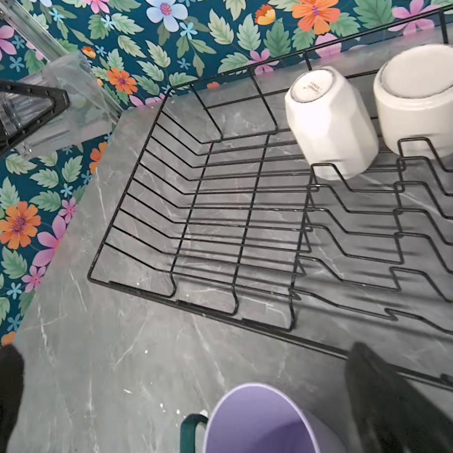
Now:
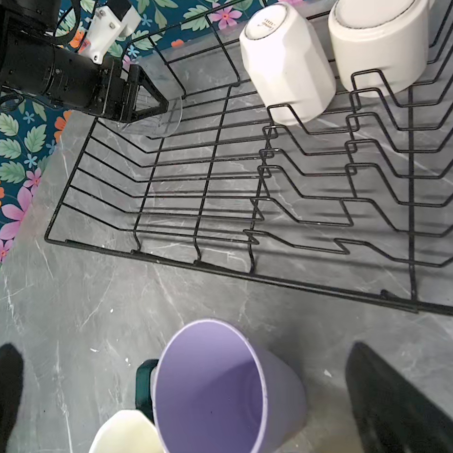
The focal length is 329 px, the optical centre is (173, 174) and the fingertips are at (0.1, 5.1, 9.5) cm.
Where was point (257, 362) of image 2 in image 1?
[309, 430]
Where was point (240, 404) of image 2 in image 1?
out of view
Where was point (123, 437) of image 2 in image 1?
out of view
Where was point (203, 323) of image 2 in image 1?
[253, 386]
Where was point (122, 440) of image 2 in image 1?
out of view
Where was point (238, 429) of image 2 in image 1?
out of view
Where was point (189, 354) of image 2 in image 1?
[238, 416]
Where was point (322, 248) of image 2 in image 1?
[366, 311]
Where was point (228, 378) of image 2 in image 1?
[272, 438]
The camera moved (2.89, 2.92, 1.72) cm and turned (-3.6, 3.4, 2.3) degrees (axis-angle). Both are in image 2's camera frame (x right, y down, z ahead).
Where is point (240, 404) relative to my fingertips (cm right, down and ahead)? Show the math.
Same point in image 1: out of view, so can't triangulate
Estimated depth ≈ 30.4 cm
Right of the camera ≈ 6.2 cm
Down from the camera ≈ 19.9 cm
Offset = (right, down, depth) − fingertips = (6.2, 19.9, 30.4) − (0.1, 5.1, 9.5) = (6.1, 14.8, 20.9) cm
Between the fingers? no
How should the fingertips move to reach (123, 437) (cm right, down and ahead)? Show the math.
Same point in image 1: out of view, so can't triangulate
Estimated depth ≈ 27.0 cm
Right of the camera ≈ -4.2 cm
Down from the camera ≈ 20.2 cm
Offset = (right, down, depth) − fingertips = (-4.2, 20.2, 27.0) − (0.1, 5.1, 9.5) = (-4.3, 15.1, 17.5) cm
Between the fingers? no
